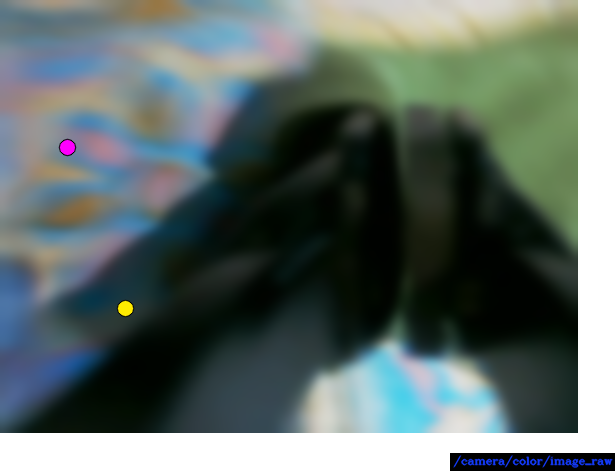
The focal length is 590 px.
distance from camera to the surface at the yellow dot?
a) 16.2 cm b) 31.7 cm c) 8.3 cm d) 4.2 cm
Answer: a
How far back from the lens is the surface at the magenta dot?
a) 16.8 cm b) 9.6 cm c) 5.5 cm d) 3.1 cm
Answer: a
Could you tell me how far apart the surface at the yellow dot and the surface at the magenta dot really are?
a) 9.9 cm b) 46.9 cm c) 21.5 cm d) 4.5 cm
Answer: d
